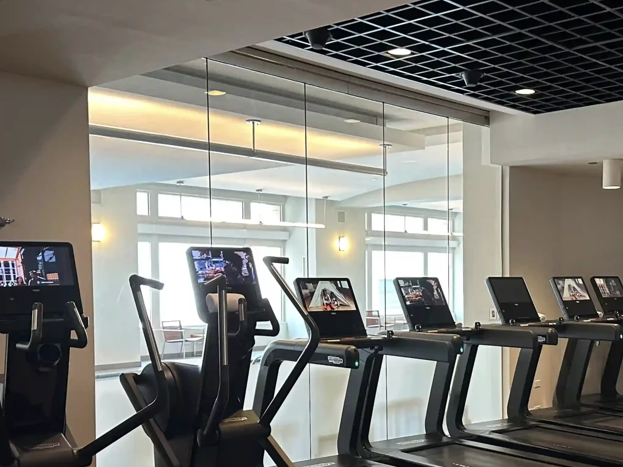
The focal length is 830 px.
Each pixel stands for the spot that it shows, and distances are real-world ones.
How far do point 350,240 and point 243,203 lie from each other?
1.09 m

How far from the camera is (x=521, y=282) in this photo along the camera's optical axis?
7.36m

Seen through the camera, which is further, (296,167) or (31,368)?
(296,167)

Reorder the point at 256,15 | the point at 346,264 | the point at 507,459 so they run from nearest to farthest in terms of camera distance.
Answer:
the point at 256,15, the point at 507,459, the point at 346,264

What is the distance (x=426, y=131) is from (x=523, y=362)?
239 cm

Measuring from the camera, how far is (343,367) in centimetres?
509

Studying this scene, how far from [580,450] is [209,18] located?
13.7ft

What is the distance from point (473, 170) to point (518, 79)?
1.73m

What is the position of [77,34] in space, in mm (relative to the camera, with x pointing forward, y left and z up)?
(4009, 1048, 894)

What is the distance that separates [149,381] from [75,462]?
2.74ft

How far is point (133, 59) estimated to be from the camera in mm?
4424

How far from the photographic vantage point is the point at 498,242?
8.06 metres

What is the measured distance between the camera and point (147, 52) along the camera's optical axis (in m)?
4.27

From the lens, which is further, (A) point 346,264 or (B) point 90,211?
(A) point 346,264

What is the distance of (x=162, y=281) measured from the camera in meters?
5.64

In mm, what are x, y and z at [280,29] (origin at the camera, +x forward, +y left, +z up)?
(3890, 131, 920)

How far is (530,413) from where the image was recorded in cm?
733

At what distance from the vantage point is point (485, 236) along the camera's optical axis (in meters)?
8.13

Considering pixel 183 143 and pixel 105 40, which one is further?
pixel 183 143

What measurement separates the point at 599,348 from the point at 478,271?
1951 millimetres

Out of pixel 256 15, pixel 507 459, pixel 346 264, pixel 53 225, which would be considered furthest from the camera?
pixel 346 264

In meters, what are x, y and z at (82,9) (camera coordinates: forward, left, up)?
(3.67, 0.94, 0.92)

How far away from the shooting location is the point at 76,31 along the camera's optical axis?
156 inches
